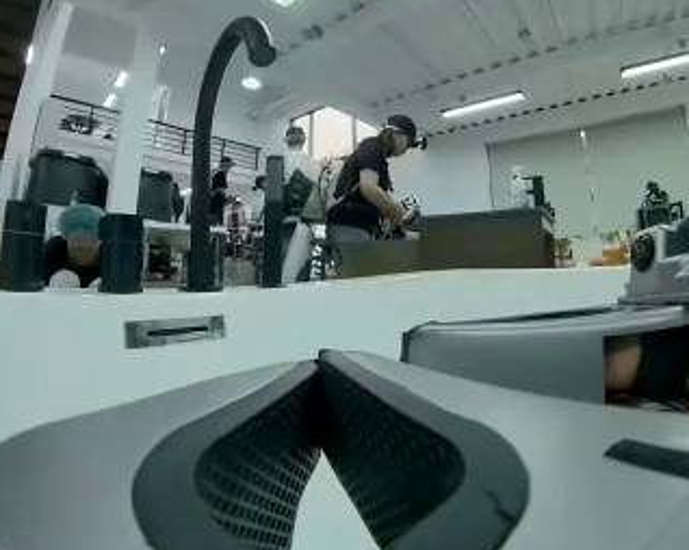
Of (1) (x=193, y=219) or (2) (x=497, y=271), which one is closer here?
(1) (x=193, y=219)

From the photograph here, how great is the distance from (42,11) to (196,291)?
355.6cm

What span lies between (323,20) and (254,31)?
306.2 cm

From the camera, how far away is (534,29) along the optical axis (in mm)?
2393

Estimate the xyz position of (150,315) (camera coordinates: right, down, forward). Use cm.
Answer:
(-18.2, 4.5, 28.9)

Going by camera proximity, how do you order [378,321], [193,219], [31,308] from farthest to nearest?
1. [378,321]
2. [193,219]
3. [31,308]

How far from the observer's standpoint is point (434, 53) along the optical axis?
2.925m

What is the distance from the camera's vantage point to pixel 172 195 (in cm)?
269.5

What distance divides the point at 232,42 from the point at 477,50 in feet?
12.195

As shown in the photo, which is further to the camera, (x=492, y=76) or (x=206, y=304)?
(x=492, y=76)

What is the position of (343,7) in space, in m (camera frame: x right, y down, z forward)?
(0.017, -2.317, 2.230)

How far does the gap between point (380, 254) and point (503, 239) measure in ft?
1.635

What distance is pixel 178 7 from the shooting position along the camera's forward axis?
206.4 centimetres

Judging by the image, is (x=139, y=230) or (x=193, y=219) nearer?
(x=139, y=230)

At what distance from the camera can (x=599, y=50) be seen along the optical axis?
7.888 feet

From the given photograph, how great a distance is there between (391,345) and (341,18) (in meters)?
3.049

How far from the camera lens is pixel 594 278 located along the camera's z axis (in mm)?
595

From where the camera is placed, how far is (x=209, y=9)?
2.144 metres

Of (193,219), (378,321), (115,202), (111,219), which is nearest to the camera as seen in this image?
(111,219)

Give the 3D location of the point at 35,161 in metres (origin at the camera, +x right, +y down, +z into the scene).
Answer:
(-2.329, -0.706, 1.766)

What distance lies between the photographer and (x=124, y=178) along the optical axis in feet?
6.769

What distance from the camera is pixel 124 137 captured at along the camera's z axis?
79.15 inches

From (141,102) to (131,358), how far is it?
2662 millimetres
